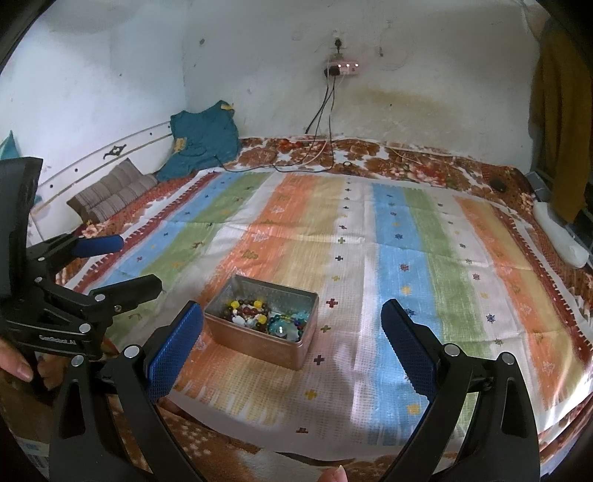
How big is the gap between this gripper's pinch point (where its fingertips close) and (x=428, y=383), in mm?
84

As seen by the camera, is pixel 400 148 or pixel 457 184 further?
pixel 400 148

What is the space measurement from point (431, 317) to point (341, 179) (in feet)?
1.959

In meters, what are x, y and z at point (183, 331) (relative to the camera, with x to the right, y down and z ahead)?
(-0.050, 0.039, 0.087)

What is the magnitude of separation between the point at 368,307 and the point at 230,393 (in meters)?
0.254

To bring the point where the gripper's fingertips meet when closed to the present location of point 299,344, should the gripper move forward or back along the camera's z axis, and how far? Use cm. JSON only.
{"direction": "forward", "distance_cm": 11.7}

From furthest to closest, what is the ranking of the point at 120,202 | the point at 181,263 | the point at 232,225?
the point at 120,202, the point at 232,225, the point at 181,263

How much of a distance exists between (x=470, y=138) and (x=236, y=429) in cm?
137.7

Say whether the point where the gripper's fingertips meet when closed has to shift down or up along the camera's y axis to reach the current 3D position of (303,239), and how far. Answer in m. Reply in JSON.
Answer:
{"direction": "up", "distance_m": 0.042}

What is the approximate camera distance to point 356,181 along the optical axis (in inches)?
31.21

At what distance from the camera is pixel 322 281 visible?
1.379 ft

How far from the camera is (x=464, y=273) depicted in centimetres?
40.6

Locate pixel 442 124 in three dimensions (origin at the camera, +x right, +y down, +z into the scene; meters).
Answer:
(0.733, -0.586, 0.853)

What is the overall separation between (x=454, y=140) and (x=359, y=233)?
2.931ft

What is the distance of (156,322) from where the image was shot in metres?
0.322

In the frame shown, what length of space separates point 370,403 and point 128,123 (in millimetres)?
1373

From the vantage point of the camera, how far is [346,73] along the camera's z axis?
0.826 m

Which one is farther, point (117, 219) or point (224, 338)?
point (117, 219)

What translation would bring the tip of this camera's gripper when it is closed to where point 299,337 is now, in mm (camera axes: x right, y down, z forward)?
(4, 99, 178)

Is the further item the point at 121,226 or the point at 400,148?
the point at 400,148

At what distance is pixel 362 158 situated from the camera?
0.947m

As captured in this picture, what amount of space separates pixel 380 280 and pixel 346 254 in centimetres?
9.6

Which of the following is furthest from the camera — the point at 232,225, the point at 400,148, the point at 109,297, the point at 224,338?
the point at 400,148

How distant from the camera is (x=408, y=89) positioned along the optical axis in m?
0.818

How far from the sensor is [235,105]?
112.2 centimetres

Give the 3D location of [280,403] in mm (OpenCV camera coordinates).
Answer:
(-19, 198, 228)

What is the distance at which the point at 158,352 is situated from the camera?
0.221 ft
